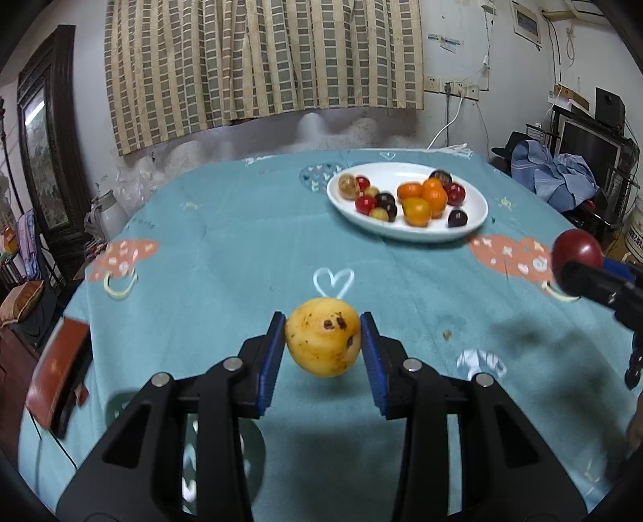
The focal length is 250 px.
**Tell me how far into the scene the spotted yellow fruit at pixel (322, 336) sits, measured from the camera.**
0.101 m.

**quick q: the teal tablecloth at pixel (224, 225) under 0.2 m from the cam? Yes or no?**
No.

